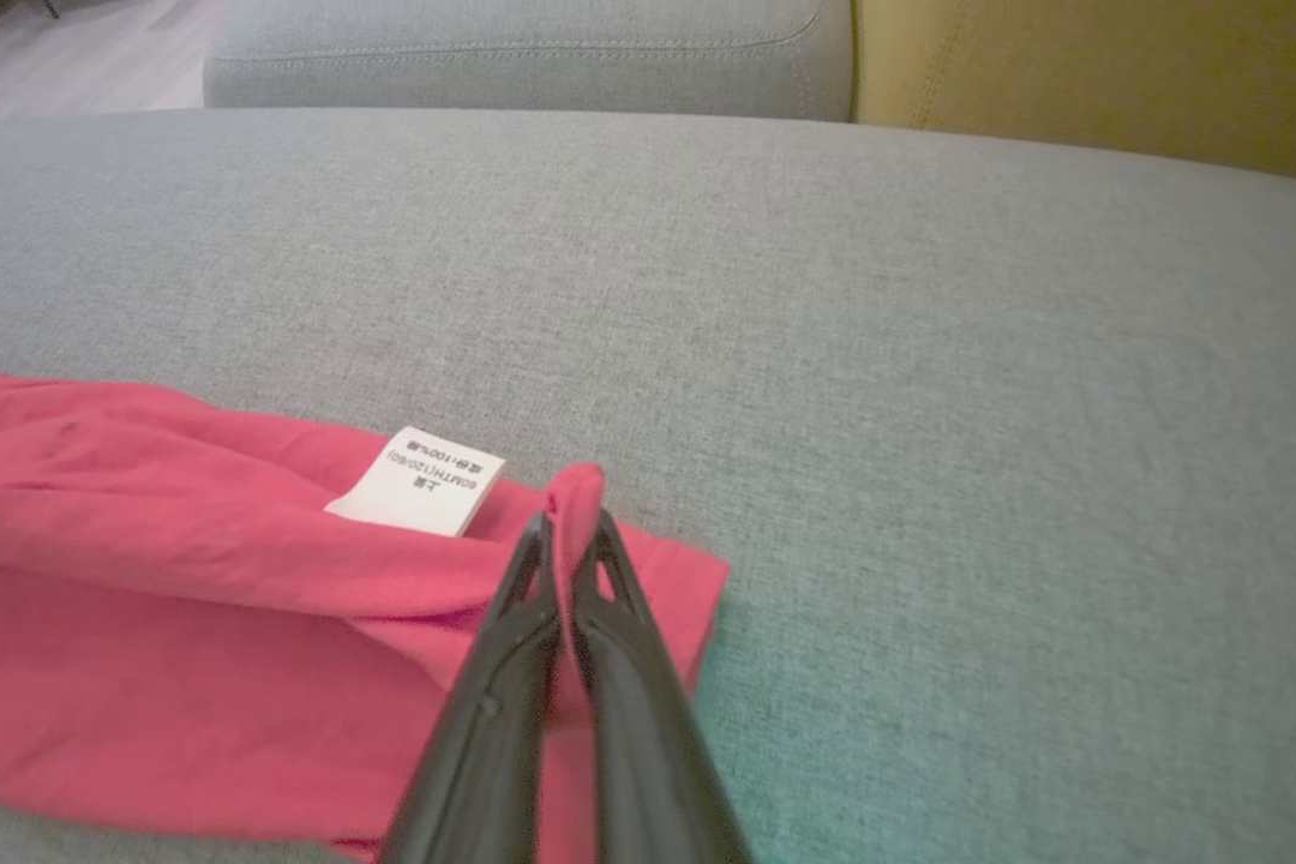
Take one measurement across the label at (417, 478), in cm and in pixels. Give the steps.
Physical size ≈ 2.2 cm
Edge pixels: (401, 527), (433, 435)
Apparent size = √((433 - 401)² + (527 - 435)²) = 97 px
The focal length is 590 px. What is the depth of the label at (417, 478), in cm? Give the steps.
Distance = focal length × physical size / apparent size = 590 × 2.2 / 97 = 13.4 cm
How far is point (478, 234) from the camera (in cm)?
23.9
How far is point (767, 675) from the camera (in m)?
0.143
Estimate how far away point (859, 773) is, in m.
0.132
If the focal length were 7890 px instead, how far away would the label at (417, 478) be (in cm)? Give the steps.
Distance = focal length × physical size / apparent size = 7890 × 2.2 / 97 = 178.9 cm
